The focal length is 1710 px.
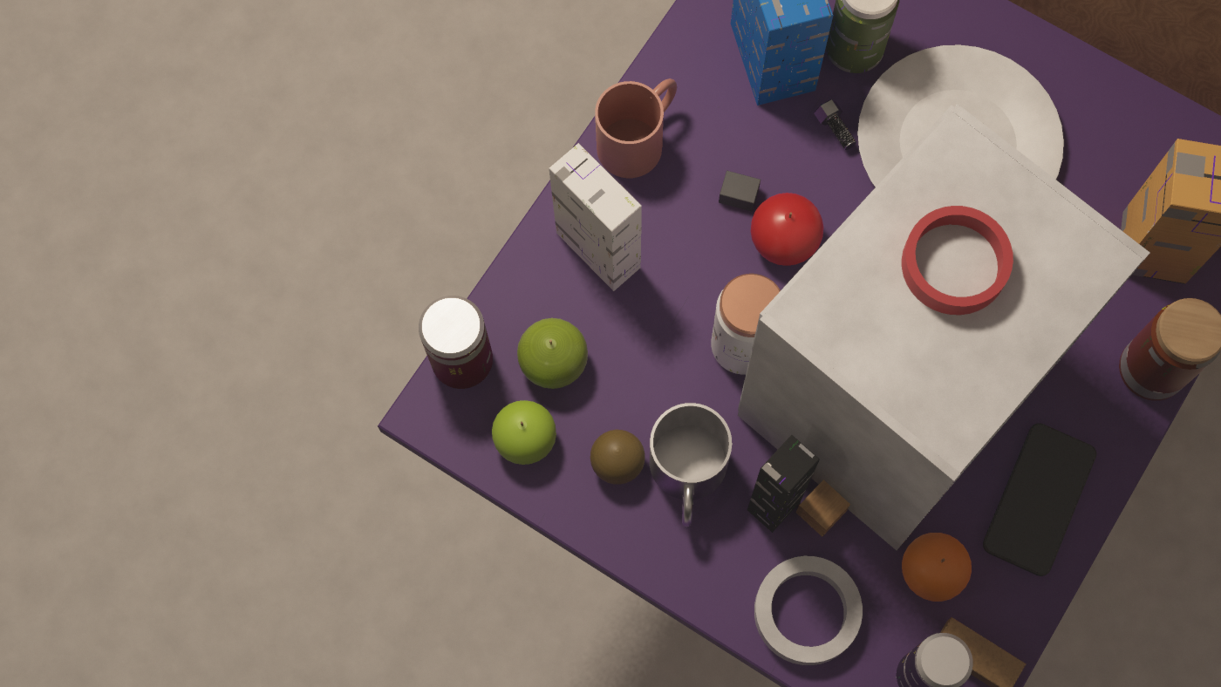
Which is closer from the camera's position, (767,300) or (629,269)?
(767,300)

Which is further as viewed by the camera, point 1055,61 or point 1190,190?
point 1055,61

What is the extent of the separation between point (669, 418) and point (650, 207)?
0.853 ft

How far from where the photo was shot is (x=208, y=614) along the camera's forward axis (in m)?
2.59

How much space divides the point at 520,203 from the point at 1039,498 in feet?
4.07

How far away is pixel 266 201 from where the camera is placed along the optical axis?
2791 millimetres

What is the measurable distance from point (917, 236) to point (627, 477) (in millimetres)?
426

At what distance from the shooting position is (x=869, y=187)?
6.163 feet

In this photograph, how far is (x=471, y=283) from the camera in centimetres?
274.5

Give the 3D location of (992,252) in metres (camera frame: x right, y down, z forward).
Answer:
(0.337, -0.080, 1.507)

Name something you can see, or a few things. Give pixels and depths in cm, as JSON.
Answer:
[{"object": "block", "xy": [739, 191], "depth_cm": 185.2}]

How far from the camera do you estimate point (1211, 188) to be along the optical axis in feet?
5.45

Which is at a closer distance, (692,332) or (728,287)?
(728,287)

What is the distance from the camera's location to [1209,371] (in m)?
2.69

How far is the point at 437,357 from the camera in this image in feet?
5.62

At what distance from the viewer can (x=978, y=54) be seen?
1.91 m

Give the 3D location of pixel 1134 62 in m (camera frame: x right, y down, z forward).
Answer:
(0.584, -0.314, 1.906)

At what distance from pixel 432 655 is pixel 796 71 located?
1149mm
